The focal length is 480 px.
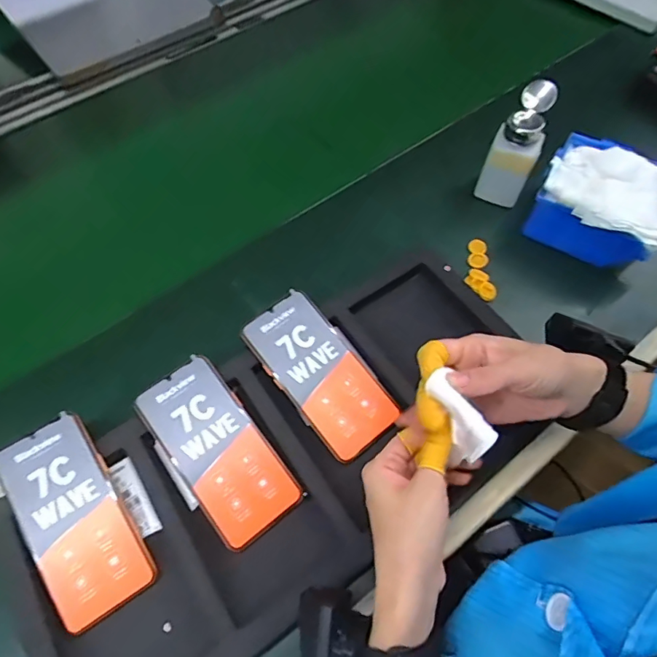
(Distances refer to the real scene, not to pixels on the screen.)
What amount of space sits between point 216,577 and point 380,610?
0.478 feet

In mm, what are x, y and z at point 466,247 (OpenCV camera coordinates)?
(161, -95, 558)

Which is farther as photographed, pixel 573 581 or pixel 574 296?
pixel 574 296

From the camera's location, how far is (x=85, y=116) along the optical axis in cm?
155.2

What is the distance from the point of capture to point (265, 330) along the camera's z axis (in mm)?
460

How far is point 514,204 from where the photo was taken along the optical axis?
56.6 cm

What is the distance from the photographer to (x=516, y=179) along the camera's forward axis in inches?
21.14

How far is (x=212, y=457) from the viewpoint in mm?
418

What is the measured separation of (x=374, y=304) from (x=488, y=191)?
0.21 metres

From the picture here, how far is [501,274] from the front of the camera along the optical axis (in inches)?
22.71

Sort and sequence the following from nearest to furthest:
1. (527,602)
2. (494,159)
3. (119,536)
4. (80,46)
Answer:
(527,602) → (119,536) → (494,159) → (80,46)

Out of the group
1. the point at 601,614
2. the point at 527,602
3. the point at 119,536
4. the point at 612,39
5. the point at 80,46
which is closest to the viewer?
the point at 601,614

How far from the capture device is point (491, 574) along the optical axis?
1.072 feet

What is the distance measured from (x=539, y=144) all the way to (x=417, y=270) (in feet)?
0.61

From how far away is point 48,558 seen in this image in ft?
1.25

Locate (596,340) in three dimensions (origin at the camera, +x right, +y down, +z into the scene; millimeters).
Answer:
(218, 10, 388)

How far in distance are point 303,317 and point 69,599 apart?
0.983 feet

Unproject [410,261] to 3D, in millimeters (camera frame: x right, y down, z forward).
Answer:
(91, -75, 528)

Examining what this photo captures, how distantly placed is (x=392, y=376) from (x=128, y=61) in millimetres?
665

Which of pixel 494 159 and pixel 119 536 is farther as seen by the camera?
pixel 494 159

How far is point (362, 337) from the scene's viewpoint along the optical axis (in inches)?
18.74

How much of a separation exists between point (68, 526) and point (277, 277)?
30.3cm

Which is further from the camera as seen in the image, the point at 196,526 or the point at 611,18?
the point at 611,18
